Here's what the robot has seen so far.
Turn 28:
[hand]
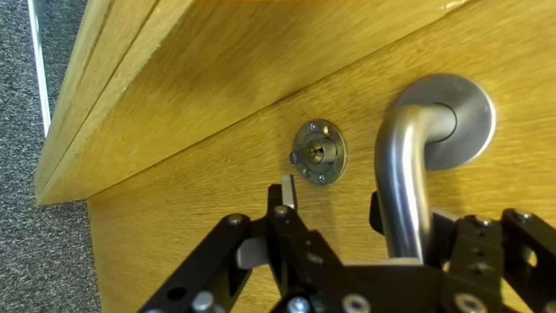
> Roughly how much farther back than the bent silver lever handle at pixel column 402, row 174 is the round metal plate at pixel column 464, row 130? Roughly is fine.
3cm
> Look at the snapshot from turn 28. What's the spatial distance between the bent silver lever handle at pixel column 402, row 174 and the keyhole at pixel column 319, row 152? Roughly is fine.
8cm
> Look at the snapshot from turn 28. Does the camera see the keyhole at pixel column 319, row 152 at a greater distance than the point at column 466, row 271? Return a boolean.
True
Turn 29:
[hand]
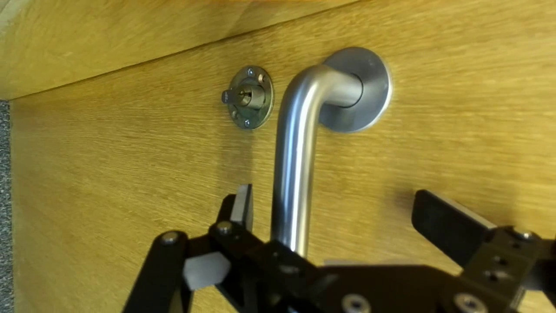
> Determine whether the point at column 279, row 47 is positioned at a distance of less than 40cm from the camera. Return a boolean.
True
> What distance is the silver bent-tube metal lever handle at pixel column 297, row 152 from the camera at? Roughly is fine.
13cm
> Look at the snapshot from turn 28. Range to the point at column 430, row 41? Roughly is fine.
15cm
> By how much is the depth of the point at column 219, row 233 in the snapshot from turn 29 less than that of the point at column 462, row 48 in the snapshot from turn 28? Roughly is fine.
3cm
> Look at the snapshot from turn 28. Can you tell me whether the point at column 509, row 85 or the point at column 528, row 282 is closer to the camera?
The point at column 528, row 282
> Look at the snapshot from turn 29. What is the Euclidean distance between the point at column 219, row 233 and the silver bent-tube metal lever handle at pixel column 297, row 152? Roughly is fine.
5cm
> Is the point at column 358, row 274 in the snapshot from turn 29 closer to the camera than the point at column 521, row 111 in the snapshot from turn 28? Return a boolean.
True
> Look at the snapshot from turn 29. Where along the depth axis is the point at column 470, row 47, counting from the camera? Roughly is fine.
14cm
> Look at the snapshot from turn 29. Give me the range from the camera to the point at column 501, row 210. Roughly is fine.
13cm
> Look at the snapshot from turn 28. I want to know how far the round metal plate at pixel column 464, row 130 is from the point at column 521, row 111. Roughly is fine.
2cm
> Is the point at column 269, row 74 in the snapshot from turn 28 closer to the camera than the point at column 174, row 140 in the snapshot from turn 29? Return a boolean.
True
